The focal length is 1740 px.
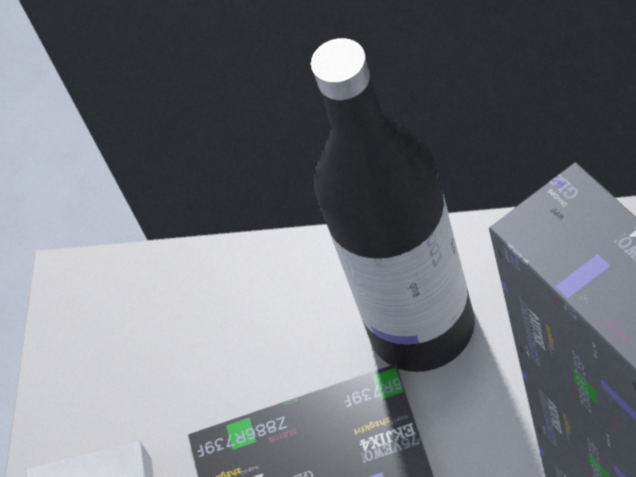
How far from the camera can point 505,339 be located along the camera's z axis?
47.21 inches

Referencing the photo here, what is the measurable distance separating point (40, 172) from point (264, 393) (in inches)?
51.14

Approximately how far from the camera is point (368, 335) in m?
1.201

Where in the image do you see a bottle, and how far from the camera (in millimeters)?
(389, 222), 1044 millimeters

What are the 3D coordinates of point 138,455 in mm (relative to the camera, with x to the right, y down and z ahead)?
(-122, 147, 1177)

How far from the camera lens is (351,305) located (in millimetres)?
1239

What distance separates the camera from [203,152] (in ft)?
5.044

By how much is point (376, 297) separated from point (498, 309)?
12.8 cm

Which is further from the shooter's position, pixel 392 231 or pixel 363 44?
pixel 363 44

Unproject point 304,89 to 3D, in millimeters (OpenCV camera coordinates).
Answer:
(-11, -125, 1457)

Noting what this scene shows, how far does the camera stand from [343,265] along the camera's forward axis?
1.119 metres

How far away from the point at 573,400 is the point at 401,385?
25.3 cm

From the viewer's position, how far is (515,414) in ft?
3.828

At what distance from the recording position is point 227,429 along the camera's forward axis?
1.195m

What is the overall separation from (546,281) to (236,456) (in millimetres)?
390

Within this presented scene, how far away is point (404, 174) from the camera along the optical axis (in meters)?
1.035

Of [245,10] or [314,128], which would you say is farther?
[314,128]

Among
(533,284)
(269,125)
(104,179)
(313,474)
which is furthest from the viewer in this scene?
(104,179)
